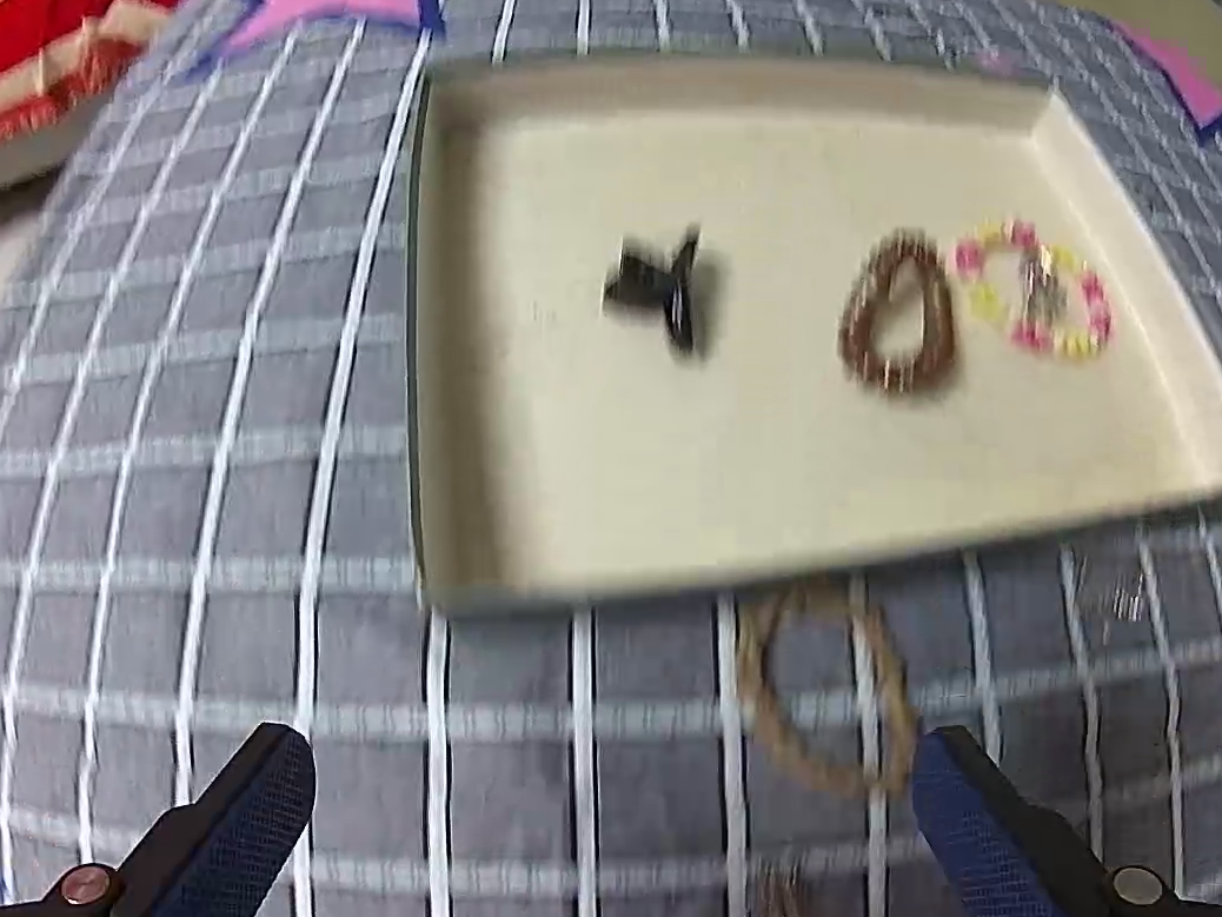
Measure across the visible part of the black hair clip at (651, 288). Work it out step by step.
Real size ≈ 2.8 cm
Edge pixels: (604, 287), (691, 290)
Apparent size = √((691 - 604)² + (290 - 287)²) = 87 px
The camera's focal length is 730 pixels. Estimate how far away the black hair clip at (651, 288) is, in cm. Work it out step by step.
Distance from the camera = focal length × real size / apparent size = 730 × 2.8 / 87 = 23.5 cm
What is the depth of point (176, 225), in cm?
25.1
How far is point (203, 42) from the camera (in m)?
0.306
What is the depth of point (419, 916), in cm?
16.8
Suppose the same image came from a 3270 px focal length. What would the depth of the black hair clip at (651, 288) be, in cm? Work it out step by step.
Distance from the camera = focal length × real size / apparent size = 3270 × 2.8 / 87 = 105.2 cm
